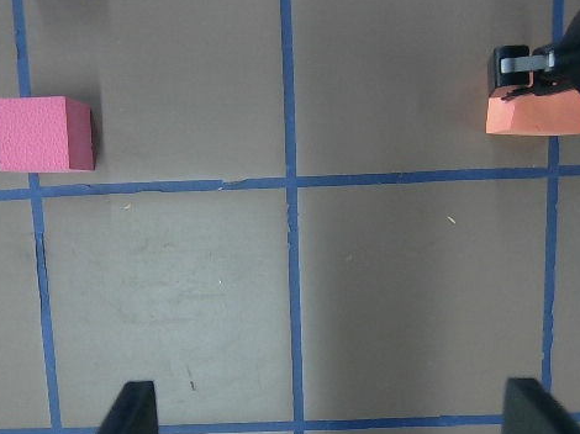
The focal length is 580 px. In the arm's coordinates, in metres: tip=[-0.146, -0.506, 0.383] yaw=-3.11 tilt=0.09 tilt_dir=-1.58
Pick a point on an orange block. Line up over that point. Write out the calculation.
Orange block: pixel (555, 115)
Spot straight below the gripper: (308, 244)
Gap right in the picture ≈ 0.199 m
Gap up in the picture ≈ 0.109 m
Picture right, in the arm's axes = (cos(yaw), sin(yaw)) = (cos(-3.11), sin(-3.11)) = (-1.000, -0.032)
Picture up, in the arm's axes = (-sin(yaw), cos(yaw)) = (0.032, -1.000)
Move = gap right * picture right + gap up * picture up = 0.199 * (-1.000, -0.032) + 0.109 * (0.032, -1.000) = (-0.196, -0.115) m
Goal = tip + move = (-0.146, -0.506) + (-0.196, -0.115) = (-0.342, -0.621) m
Distance to move = sqrt((-0.196)^2 + (-0.115)^2) = 0.227 m
Lined up before the move (within 0.02 m)? 0.227 >= 0.02, so no
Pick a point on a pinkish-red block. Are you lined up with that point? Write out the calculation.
Pinkish-red block: pixel (43, 133)
Spot straight below the gripper: (308, 244)
Gap right in the picture ≈ -0.215 m
Gap up in the picture ≈ 0.100 m
Picture right, in the arm's axes = (cos(yaw), sin(yaw)) = (cos(-3.11), sin(-3.11)) = (-1.000, -0.032)
Picture up, in the arm's axes = (-sin(yaw), cos(yaw)) = (0.032, -1.000)
Move = gap right * picture right + gap up * picture up = -0.215 * (-1.000, -0.032) + 0.100 * (0.032, -1.000) = (0.218, -0.093) m
Goal = tip + move = (-0.146, -0.506) + (0.218, -0.093) = (0.072, -0.599) m
Distance to move = sqrt(0.218^2 + (-0.093)^2) = 0.237 m
Lined up (within 0.02 m)? 0.237 >= 0.02, so no
